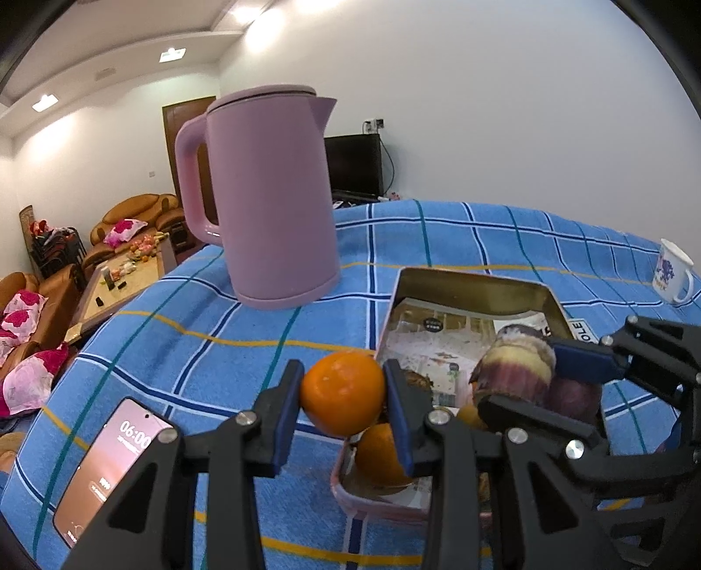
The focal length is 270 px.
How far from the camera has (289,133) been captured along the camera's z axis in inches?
8.01

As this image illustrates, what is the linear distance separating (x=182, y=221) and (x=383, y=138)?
8.214 feet

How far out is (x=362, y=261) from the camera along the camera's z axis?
1.169 ft

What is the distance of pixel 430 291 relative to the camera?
248 millimetres

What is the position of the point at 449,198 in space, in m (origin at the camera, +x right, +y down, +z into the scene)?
(0.647, -0.616, 1.457)

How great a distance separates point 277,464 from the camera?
0.066m

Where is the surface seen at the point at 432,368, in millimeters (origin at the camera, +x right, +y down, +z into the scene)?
(69, 53, 196)

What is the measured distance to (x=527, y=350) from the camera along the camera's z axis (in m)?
0.093

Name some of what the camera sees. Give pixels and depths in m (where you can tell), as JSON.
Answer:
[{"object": "orange", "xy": [342, 391], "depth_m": 0.094}, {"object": "white mug", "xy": [673, 272]}, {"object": "blue checked tablecloth", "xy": [460, 233], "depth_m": 0.347}, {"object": "metal tin", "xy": [473, 283], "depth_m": 0.227}, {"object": "pink kettle", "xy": [267, 197], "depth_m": 0.227}, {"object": "phone", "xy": [110, 465]}]

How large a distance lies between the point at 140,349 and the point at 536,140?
161.1 cm

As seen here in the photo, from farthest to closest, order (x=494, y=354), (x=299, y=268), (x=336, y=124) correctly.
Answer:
(x=336, y=124), (x=299, y=268), (x=494, y=354)

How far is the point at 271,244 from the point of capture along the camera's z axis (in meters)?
0.251

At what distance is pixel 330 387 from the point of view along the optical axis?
0.095 meters

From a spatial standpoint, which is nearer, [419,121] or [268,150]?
[268,150]

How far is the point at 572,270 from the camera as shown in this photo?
29.9cm

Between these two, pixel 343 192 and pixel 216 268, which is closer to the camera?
pixel 216 268

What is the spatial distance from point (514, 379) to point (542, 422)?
2.4 cm

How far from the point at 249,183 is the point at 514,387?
0.247m
